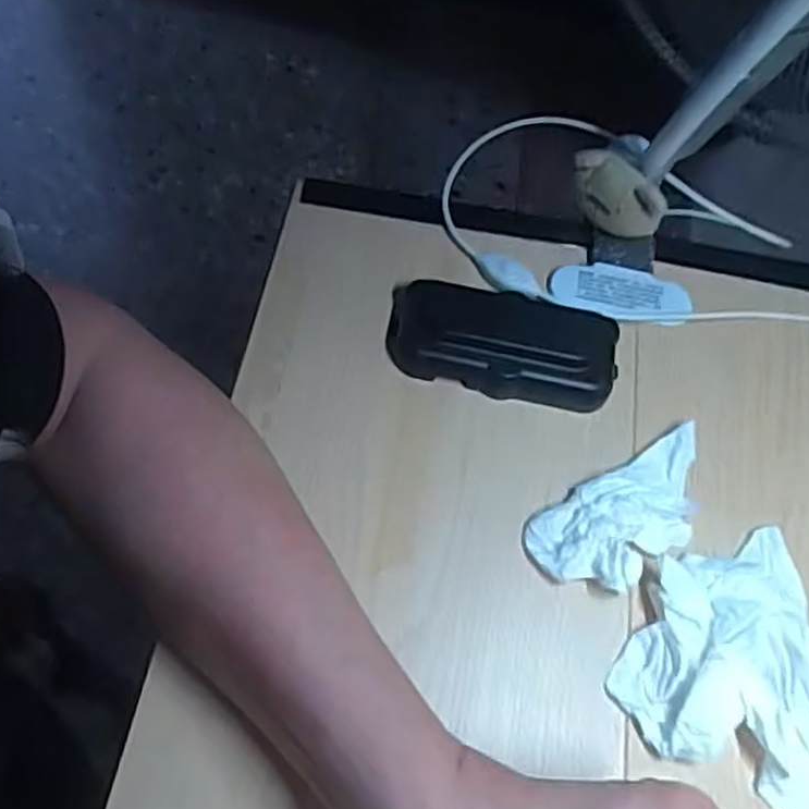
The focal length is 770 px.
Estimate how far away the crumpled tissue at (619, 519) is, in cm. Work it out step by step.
Edges: (524, 552), (695, 434)
Physical span ≈ 9.3 cm
Apparent span = sqrt((695 - 524)^2 + (552 - 434)^2) = 208 px
Distance = focal length * physical span / apparent span = 770 * 9.3 / 208 = 34.4 cm
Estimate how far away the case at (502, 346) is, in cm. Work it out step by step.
Edges: (386, 327), (616, 364)
Physical span ≈ 11.5 cm
Apparent span = sqrt((616 - 386)^2 + (364 - 327)^2) = 233 px
Distance = focal length * physical span / apparent span = 770 * 11.5 / 233 = 38.0 cm
